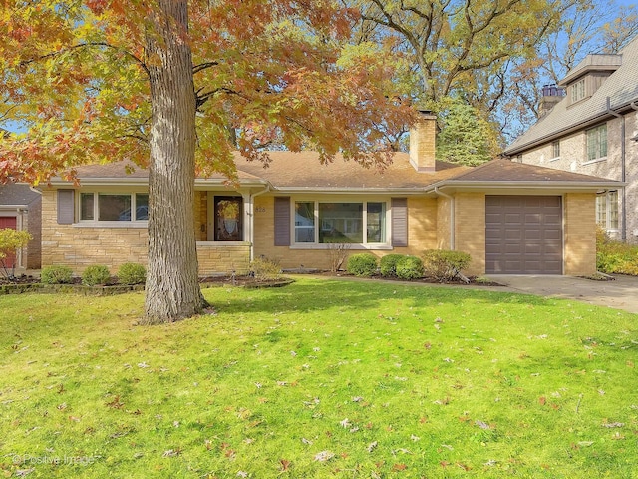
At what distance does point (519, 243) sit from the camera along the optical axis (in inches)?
497

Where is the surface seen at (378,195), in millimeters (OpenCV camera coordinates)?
(1966, -1470, 14156)

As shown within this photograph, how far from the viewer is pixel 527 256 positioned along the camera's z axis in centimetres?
1260

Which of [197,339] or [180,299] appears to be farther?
[180,299]

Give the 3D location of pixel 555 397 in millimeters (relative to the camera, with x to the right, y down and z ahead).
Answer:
(2121, 1415, 3826)

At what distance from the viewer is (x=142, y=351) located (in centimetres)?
521

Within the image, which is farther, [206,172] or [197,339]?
[206,172]

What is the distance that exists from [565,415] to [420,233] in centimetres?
1090

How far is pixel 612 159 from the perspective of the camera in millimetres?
16297

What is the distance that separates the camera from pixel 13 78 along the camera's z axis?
803cm

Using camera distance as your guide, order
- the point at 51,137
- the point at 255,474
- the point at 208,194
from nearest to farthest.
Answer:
the point at 255,474 < the point at 51,137 < the point at 208,194

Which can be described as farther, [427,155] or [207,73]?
[427,155]

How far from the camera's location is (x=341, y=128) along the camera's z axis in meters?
7.16

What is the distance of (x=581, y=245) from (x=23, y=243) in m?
15.5

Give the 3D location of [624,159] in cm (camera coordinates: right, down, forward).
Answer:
(1114, -292, 1557)

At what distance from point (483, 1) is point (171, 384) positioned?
2367cm

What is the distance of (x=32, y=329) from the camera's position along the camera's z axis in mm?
6477

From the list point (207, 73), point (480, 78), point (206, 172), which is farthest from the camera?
point (480, 78)

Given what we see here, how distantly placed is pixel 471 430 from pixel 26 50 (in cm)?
795

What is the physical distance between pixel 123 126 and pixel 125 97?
2.16 feet

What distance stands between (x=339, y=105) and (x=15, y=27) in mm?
4846

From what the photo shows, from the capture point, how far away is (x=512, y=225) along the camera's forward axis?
495 inches

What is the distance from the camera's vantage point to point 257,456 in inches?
118
